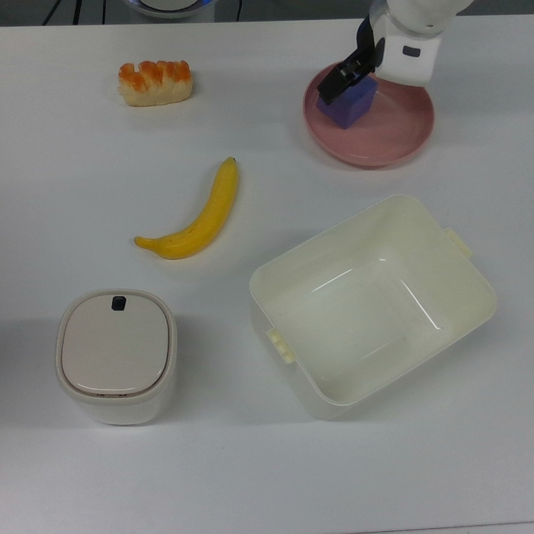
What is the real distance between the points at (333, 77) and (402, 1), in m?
0.15
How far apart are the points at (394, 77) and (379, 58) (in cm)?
3.0
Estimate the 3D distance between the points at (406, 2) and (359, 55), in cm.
12.9
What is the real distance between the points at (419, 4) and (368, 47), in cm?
11.8
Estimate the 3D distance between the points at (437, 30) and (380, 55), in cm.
6.8
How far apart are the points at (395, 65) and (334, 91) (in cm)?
12.9
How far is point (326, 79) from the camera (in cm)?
88.6
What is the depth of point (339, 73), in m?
0.86
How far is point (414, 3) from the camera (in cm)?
72.2
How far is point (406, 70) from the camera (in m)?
0.77
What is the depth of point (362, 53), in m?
0.85
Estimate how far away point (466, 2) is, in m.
0.70
